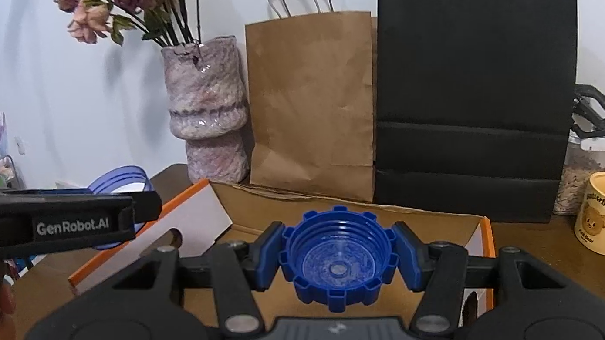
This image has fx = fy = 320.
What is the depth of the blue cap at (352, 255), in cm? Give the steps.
Physical size ≈ 4.5 cm
Edge pixels: (283, 270), (394, 247)
Size in pixels = √((394 - 283)² + (270 - 247)²) = 113 px
Distance = focal length × physical size / size in pixels = 320 × 4.5 / 113 = 12.7 cm
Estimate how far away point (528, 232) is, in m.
0.365
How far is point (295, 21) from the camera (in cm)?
43.6
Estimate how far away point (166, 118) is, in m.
0.623
